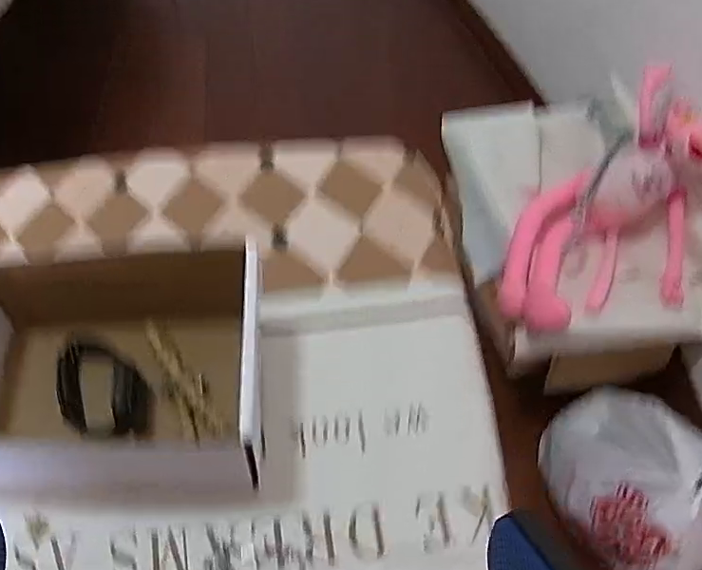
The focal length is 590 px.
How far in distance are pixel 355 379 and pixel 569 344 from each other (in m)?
0.428

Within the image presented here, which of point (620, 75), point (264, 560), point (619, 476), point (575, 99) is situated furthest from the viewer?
point (575, 99)

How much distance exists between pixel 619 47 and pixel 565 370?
56.7 centimetres

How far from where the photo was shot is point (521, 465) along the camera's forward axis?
0.788 m

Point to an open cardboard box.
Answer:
(98, 450)

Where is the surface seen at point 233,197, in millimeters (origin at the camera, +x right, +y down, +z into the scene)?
(-89, -69, 443)

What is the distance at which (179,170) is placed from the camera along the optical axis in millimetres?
460

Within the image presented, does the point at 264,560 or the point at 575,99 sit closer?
the point at 264,560

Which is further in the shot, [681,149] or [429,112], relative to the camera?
[429,112]

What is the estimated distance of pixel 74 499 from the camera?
290 mm

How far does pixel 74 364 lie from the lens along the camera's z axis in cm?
33.3

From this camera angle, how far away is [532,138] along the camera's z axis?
88.3cm

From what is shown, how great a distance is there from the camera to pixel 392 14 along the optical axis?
1.598 m

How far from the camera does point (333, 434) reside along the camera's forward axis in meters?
0.329

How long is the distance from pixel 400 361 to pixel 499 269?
1.524 ft

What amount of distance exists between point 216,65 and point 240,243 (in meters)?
1.216

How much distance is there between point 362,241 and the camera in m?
0.422

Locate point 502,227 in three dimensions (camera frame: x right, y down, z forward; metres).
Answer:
(0.209, -0.081, 0.787)

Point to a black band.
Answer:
(98,389)
